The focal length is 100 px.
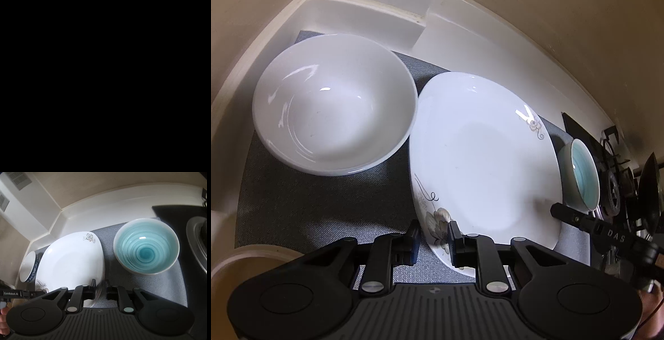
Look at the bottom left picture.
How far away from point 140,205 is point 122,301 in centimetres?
32.7

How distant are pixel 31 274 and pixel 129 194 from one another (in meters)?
0.44

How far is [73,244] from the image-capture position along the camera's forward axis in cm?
26.0

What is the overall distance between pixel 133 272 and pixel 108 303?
7.7 centimetres

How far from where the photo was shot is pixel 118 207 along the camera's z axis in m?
0.31

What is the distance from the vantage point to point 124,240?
19.1cm

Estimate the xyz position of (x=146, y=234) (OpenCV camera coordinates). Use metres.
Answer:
(0.098, -0.051, 0.188)

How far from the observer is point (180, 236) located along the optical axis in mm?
171

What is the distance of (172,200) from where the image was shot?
0.773ft

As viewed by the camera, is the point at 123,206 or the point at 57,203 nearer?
the point at 123,206

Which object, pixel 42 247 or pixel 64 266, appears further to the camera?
pixel 42 247

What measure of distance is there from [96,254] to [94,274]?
45mm

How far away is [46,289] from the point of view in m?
0.23

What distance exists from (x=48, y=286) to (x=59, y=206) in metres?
0.35

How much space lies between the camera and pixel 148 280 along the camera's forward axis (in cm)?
16.5

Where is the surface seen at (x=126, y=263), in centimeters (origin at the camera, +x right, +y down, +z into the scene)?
(4.6, 0.9, 17.7)

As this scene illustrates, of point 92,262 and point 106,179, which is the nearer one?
point 92,262

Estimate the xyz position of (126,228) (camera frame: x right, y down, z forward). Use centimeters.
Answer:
(5.1, -6.1, 18.7)

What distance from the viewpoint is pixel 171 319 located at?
0.124ft

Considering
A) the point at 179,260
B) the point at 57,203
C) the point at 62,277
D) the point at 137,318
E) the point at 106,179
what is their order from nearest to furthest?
the point at 137,318 → the point at 179,260 → the point at 62,277 → the point at 106,179 → the point at 57,203

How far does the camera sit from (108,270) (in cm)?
20.8

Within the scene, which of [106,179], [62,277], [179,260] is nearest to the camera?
[179,260]

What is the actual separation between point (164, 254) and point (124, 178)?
0.30 meters
